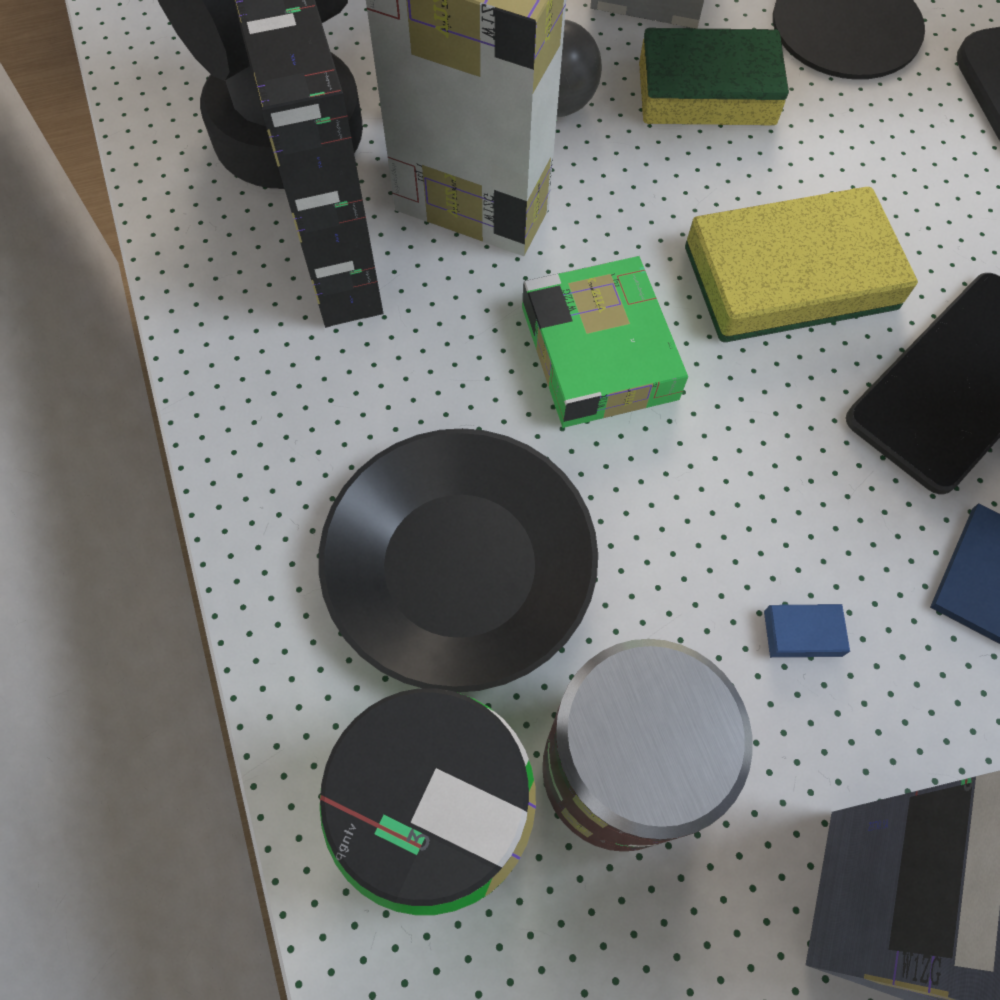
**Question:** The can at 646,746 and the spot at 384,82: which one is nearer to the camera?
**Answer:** The can at 646,746.

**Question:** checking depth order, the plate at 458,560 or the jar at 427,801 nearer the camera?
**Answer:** The jar.

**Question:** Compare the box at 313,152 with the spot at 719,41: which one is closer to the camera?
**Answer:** The box at 313,152.

